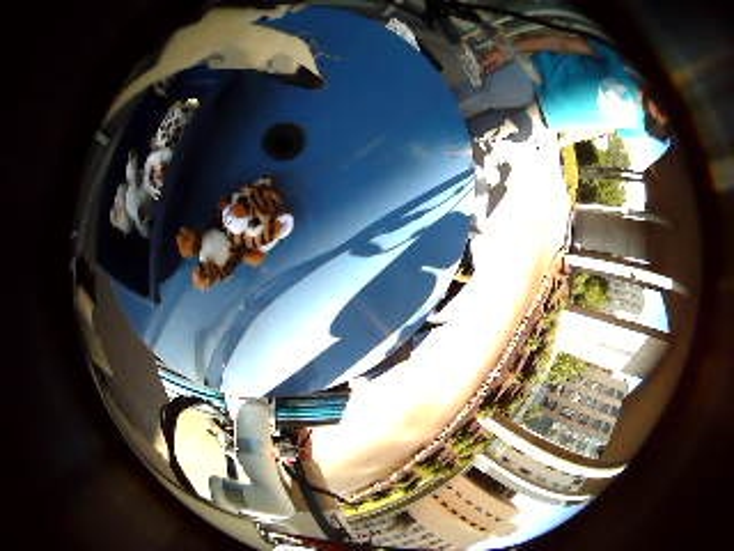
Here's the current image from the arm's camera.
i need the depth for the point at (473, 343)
2.115 m.
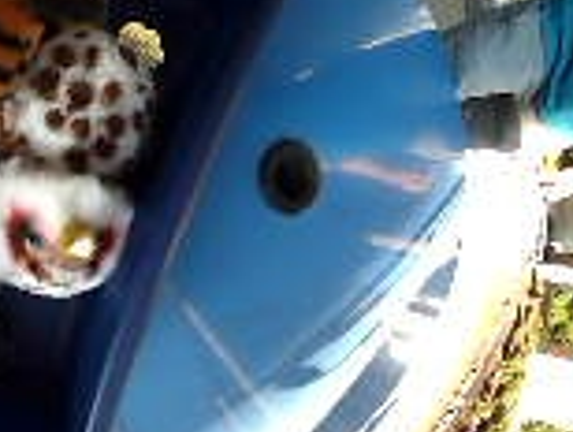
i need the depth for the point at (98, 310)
0.136 m.
